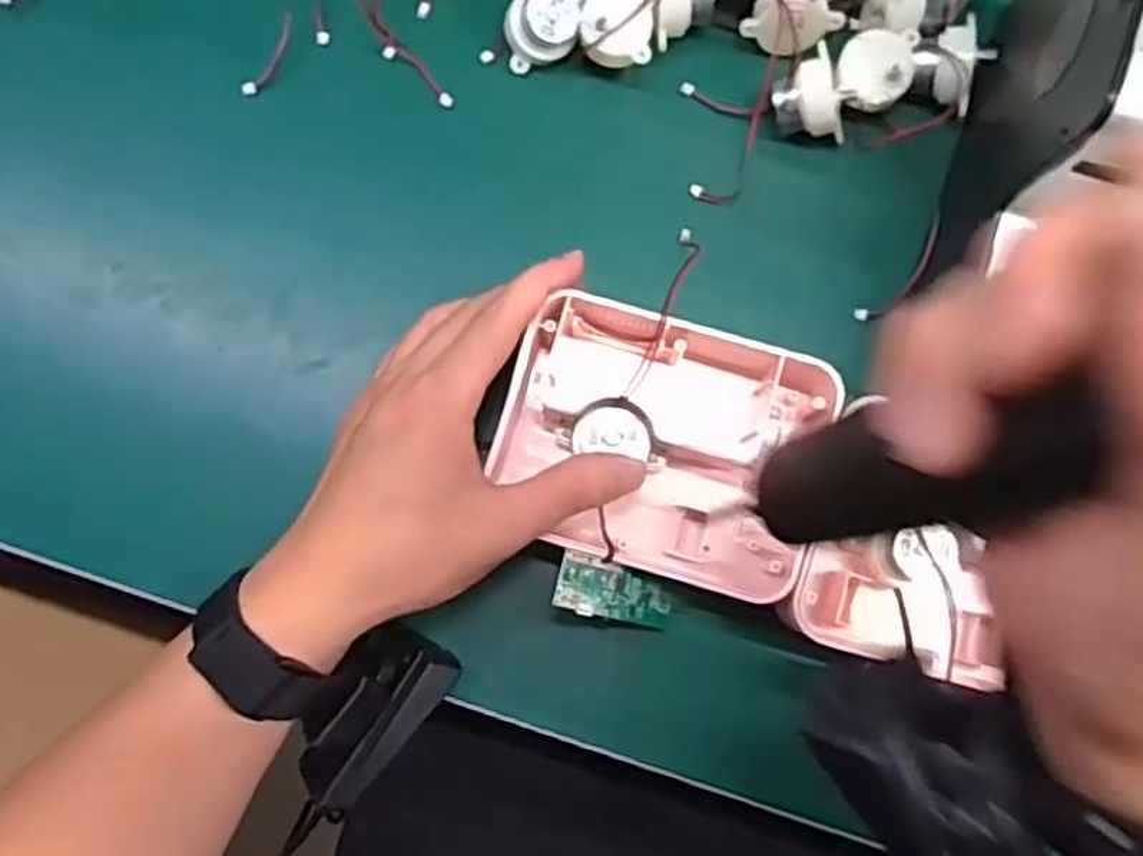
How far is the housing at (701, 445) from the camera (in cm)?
37.0
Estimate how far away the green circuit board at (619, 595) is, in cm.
36.1
